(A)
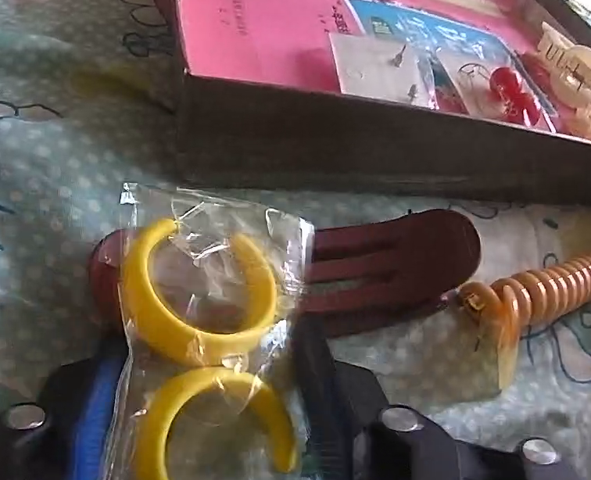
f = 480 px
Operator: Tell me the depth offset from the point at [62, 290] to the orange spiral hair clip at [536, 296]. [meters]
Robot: Relative to the camera, the orange spiral hair clip at [536, 296] is deeper than the point at [62, 290] by 0.031 m.
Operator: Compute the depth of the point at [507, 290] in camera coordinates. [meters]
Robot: The depth of the point at [507, 290] is 0.138 m.
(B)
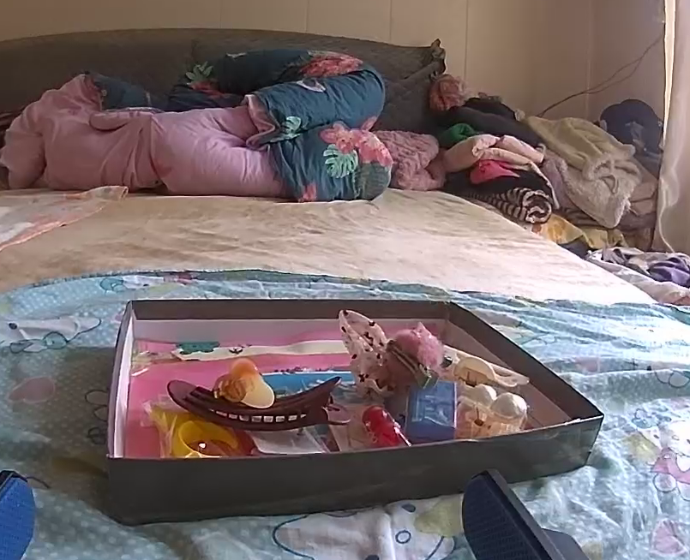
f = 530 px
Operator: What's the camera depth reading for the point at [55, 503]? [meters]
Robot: Looking through the camera, the point at [55, 503] is about 0.201 m away.
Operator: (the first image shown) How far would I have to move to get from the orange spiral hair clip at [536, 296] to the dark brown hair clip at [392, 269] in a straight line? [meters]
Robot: As the crow flies, the orange spiral hair clip at [536, 296] to the dark brown hair clip at [392, 269] is 0.054 m.
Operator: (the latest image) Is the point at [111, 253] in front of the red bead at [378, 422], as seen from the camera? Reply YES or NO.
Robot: NO
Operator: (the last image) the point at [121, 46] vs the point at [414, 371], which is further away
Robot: Ranking the point at [121, 46] and the point at [414, 371] by depth, the farther comes out as the point at [121, 46].
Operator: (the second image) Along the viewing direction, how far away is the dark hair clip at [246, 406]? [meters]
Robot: The dark hair clip at [246, 406] sits 0.291 m from the camera.
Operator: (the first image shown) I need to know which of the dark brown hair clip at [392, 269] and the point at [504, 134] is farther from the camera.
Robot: Comparing how far the dark brown hair clip at [392, 269] and the point at [504, 134] are from the camera, the farther is the point at [504, 134].
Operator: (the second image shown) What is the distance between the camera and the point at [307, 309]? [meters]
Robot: From the lens, the point at [307, 309] is about 0.464 m away.
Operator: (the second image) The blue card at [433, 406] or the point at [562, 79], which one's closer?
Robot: Comparing how far the point at [562, 79] and the blue card at [433, 406] are from the camera, the nearer is the blue card at [433, 406].
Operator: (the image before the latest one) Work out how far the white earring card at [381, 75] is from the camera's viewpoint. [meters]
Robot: Along the camera's viewing axis, the white earring card at [381, 75] is 0.189 m out.
